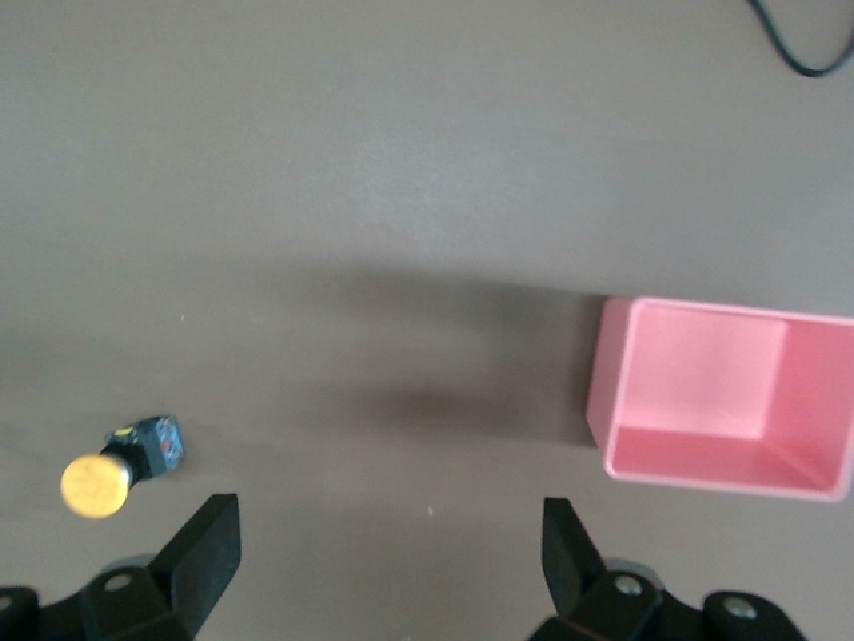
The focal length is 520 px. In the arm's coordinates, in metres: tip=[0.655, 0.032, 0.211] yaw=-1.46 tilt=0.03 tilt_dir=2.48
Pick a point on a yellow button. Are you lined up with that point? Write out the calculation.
Yellow button: pixel (96, 480)
Going straight down, the gripper lands at: (419, 365)
Error right in the picture ≈ -0.189 m
Error up in the picture ≈ -0.050 m
Picture right, in the arm's axes = (cos(yaw), sin(yaw)) = (cos(-1.46), sin(-1.46)) = (0.111, -0.994)
Picture up, in the arm's axes = (-sin(yaw), cos(yaw)) = (0.994, 0.111)
Move = error right * picture right + error up * picture up = -0.189 * (0.111, -0.994) + (-0.050) * (0.994, 0.111) = (-0.071, 0.182) m
Target = tip + move = (0.655, 0.032) + (-0.071, 0.182) = (0.584, 0.214) m
Length of the move = sqrt((-0.071)^2 + 0.182^2) = 0.195 m
Lined up (within 0.02 m)? 0.195 >= 0.02, so no
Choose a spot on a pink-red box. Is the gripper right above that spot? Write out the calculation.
Pink-red box: pixel (715, 397)
Going straight down, the gripper lands at: (419, 365)
Error right in the picture ≈ 0.213 m
Error up in the picture ≈ -0.025 m
Picture right, in the arm's axes = (cos(yaw), sin(yaw)) = (cos(-1.46), sin(-1.46)) = (0.111, -0.994)
Picture up, in the arm's axes = (-sin(yaw), cos(yaw)) = (0.994, 0.111)
Move = error right * picture right + error up * picture up = 0.213 * (0.111, -0.994) + (-0.025) * (0.994, 0.111) = (-0.001, -0.214) m
Target = tip + move = (0.655, 0.032) + (-0.001, -0.214) = (0.654, -0.182) m
Length of the move = sqrt((-0.001)^2 + (-0.214)^2) = 0.214 m
Lined up (within 0.02 m)? 0.214 >= 0.02, so no
